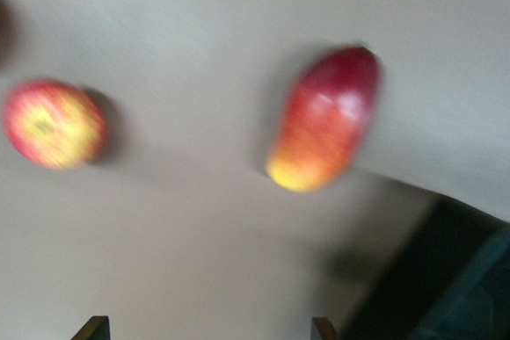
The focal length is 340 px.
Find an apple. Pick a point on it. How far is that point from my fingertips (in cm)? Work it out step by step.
Where the fingertips would meet: at (210, 335), depth ≈ 16.4 cm
Apple: at (55, 126), depth ≈ 27.3 cm
Forward = object depth - fingertip depth = 27.3 - 16.4 = 10.9 cm
Right of the fingertips ≈ -13.1 cm
Down from the fingertips ≈ -12.7 cm
Straight-line distance = sqrt(forward^2 + right^2 + down^2) = sqrt(10.9^2 + (-13.1)^2 + (-12.7)^2) = 21.3 cm
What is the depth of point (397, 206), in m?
0.325
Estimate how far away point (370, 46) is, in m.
0.280
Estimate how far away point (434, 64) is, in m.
0.280
